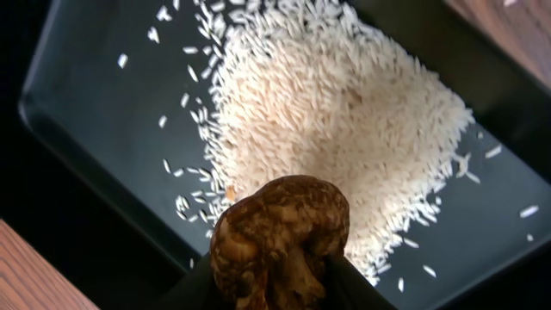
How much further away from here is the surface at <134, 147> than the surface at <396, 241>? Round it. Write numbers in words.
Three centimetres.
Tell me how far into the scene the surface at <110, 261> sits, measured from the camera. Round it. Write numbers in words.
Fifteen centimetres.
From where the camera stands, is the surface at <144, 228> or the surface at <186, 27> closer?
The surface at <186, 27>.
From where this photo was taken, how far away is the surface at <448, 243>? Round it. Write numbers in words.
Twelve centimetres.
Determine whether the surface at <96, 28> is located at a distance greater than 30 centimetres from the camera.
No.
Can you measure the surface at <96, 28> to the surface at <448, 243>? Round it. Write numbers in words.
Twenty centimetres.
